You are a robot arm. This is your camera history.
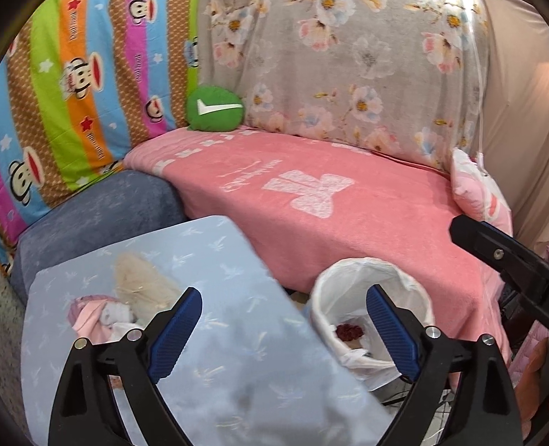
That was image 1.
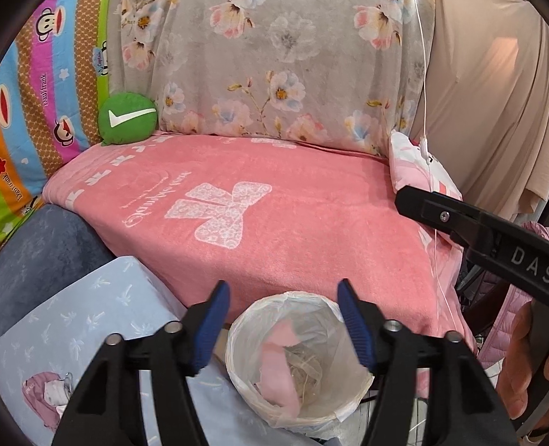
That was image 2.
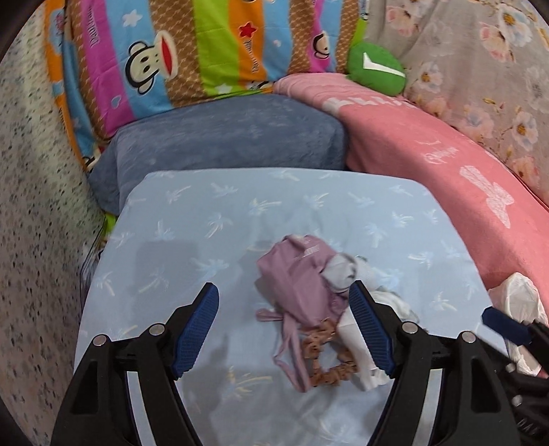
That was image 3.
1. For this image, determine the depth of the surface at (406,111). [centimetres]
about 73.7 cm
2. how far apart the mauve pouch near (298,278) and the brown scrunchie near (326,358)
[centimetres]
about 10.1 cm
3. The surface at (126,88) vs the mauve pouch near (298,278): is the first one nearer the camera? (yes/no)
no
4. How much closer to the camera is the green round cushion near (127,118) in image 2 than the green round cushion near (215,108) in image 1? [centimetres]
26.3 cm
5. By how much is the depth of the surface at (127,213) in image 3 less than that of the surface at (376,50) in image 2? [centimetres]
22.0 cm
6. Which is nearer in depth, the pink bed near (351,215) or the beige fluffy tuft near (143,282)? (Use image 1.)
the beige fluffy tuft
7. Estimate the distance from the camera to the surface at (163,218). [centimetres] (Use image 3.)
about 33.7 cm
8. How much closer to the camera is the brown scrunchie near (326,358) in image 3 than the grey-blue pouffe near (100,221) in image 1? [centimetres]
36.6 cm
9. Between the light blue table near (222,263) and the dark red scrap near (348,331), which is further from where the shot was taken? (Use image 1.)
the dark red scrap
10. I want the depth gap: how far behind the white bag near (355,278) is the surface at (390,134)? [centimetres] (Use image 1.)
about 38.9 cm
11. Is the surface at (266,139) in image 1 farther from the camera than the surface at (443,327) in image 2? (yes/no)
yes
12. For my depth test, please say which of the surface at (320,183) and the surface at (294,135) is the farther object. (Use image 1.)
the surface at (294,135)
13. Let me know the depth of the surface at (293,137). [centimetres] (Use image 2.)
about 92.2 cm
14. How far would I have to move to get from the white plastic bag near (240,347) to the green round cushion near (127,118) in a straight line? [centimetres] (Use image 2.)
about 116.8 cm
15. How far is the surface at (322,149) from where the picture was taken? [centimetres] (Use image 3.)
about 68.2 cm
